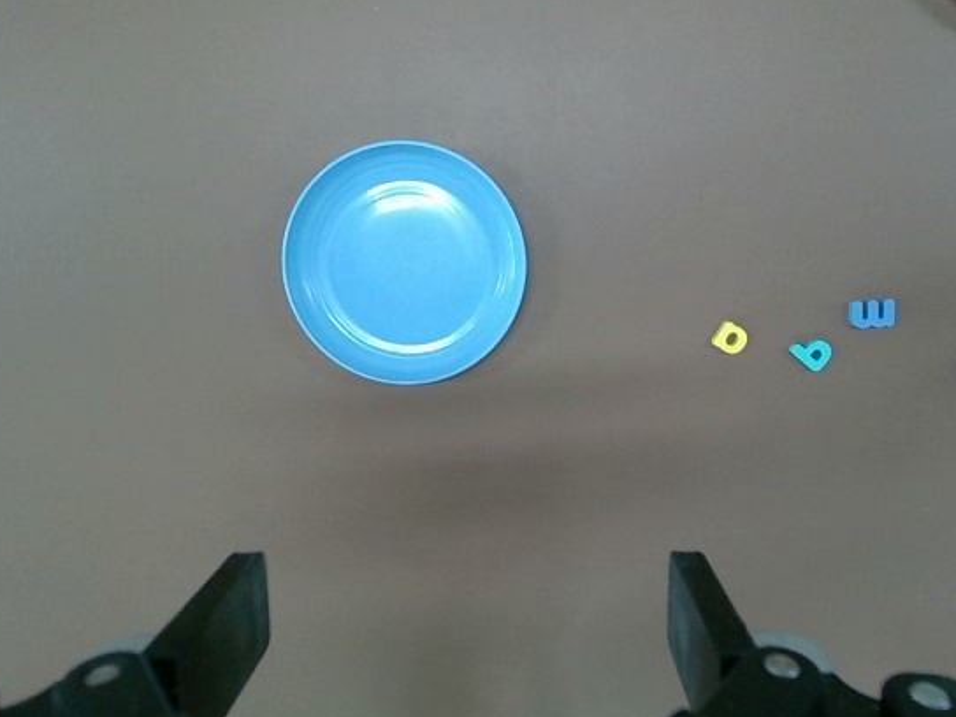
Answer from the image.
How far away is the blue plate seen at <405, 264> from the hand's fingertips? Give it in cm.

42.5 centimetres.

